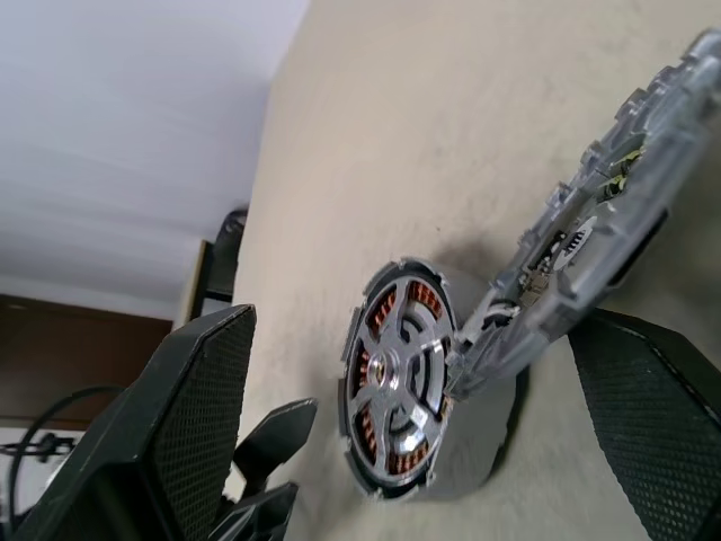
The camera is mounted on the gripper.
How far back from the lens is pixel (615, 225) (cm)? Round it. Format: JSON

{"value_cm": 8}

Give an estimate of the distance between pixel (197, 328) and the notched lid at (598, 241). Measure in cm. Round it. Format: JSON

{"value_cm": 7}

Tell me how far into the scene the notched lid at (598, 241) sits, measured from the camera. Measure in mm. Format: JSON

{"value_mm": 79}

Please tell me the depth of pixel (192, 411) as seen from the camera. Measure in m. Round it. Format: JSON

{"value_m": 0.07}

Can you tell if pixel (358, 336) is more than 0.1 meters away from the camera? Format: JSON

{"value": true}

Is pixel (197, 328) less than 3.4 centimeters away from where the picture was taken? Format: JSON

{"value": false}

